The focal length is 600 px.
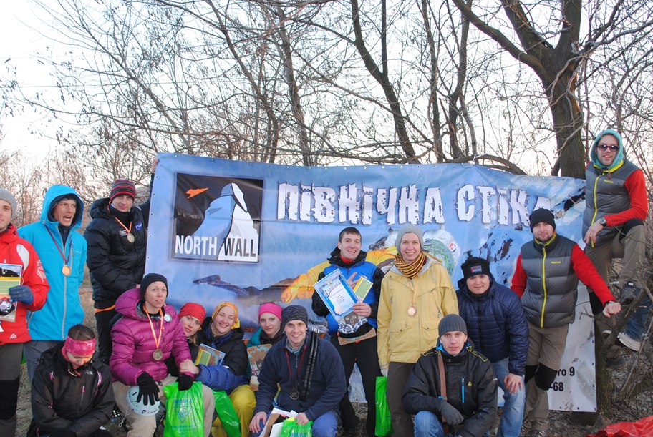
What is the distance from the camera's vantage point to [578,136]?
5.86 m

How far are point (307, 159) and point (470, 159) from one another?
182cm

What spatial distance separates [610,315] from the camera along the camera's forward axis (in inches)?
175

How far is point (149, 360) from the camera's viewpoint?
175 inches

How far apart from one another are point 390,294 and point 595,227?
1.75 meters

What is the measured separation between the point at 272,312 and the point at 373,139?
2.87m

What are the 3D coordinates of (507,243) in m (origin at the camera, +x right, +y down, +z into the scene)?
(1.69, 0.23, 5.56)

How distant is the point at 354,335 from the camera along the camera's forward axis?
4.82 meters

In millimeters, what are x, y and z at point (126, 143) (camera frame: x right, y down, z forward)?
(-2588, -966, 8076)

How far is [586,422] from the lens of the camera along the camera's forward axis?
521 cm

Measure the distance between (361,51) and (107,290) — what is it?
179 inches

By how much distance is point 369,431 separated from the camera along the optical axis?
15.4 feet

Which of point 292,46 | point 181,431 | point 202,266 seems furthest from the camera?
point 292,46

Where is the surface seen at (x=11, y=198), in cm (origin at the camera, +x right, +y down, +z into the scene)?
(-212, -13, 423)

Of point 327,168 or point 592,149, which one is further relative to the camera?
point 327,168

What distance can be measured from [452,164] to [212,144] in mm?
2633

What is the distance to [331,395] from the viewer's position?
440 cm

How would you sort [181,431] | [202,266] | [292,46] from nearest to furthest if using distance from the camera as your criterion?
[181,431] → [202,266] → [292,46]

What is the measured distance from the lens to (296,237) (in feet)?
18.9

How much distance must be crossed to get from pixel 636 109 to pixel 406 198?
2180mm

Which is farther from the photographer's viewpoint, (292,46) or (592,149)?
(292,46)

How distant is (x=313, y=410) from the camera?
4.34 m

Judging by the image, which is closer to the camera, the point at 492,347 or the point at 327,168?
the point at 492,347
